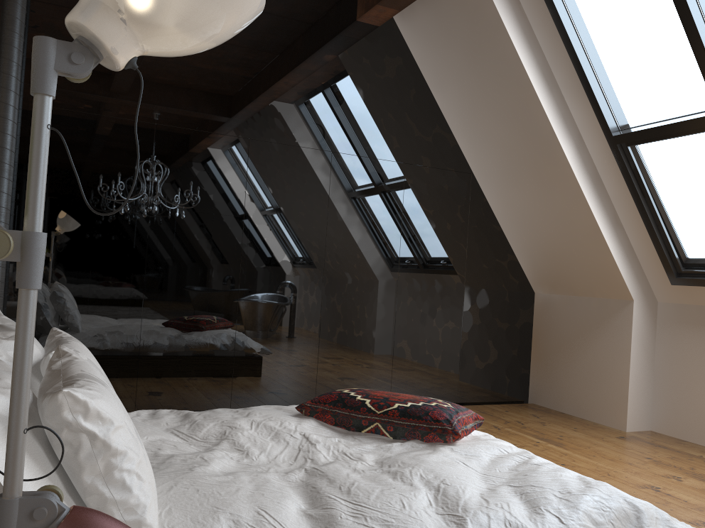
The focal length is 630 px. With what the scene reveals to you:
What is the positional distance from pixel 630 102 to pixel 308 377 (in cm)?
299

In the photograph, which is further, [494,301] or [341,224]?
[494,301]

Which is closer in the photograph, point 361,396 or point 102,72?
point 361,396

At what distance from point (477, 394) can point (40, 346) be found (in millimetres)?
4007

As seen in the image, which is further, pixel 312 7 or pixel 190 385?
pixel 312 7

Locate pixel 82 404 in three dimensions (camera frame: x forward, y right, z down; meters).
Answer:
(1.32, -0.57, 0.29)

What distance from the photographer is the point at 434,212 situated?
209 inches

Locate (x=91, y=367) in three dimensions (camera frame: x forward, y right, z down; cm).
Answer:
(178, -74, 29)

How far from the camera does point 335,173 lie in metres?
4.92

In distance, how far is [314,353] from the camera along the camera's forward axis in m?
4.86

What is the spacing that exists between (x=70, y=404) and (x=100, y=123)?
332 centimetres

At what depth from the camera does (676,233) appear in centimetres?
449

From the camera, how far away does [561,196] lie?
476 cm

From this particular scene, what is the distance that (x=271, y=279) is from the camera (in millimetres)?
4702

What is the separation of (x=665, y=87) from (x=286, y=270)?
2.82 m

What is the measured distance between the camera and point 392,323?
5150mm

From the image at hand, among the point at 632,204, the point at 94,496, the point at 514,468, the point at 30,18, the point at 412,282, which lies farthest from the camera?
the point at 412,282

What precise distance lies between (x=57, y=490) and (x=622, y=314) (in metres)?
4.74

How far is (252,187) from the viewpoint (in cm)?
463

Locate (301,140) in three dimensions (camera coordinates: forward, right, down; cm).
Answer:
(479, -39, -94)

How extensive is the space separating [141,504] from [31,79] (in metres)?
0.96

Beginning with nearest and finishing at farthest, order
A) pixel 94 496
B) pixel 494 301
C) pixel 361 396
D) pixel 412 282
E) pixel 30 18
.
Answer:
pixel 94 496 < pixel 361 396 < pixel 30 18 < pixel 412 282 < pixel 494 301

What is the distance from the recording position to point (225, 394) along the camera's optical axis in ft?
15.0
